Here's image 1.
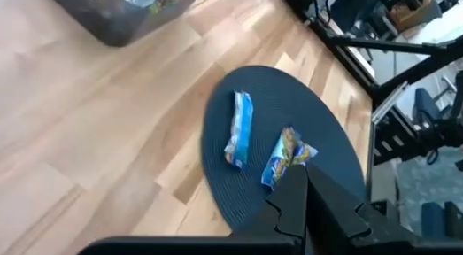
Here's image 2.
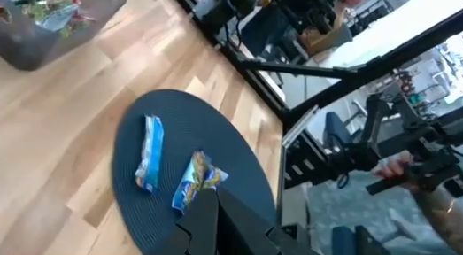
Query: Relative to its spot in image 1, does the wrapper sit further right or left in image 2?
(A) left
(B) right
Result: A
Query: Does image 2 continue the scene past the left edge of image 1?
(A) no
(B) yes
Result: A
